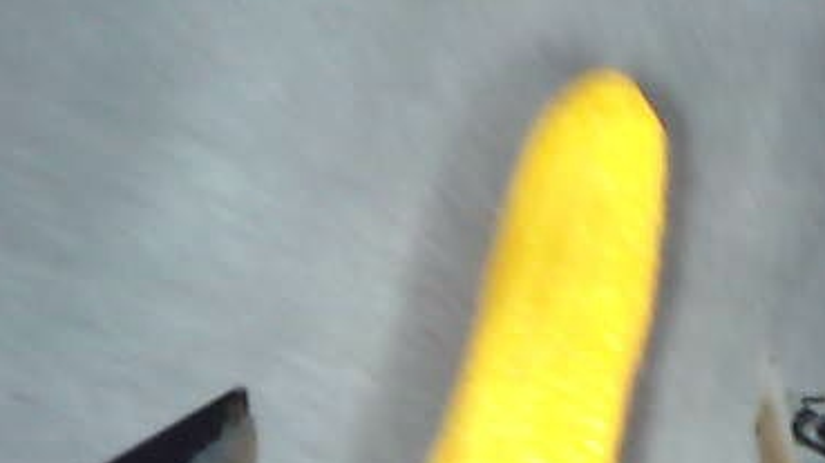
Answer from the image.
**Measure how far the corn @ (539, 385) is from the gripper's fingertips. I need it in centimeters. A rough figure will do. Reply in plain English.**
7 cm from the fingertips.

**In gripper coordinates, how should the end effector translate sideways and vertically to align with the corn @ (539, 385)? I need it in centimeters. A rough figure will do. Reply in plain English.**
You'd move 1 cm right and 3 cm down.

